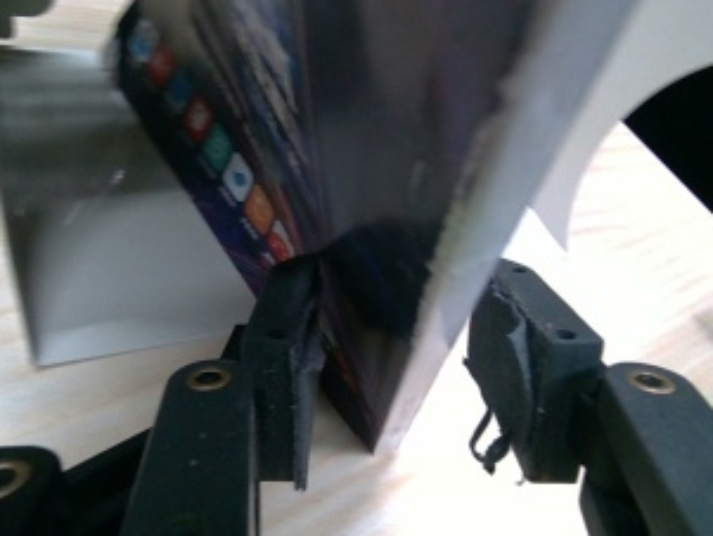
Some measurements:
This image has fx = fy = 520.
the surface at column 60, row 359 depth estimate ... 13.5 cm
the surface at column 133, row 103 camera depth ... 19.8 cm
camera-to-surface at column 382, row 349 distance ... 11.3 cm
the surface at column 406, row 385 z-depth ... 11.3 cm
distance camera to the surface at column 607, row 501 ... 6.8 cm
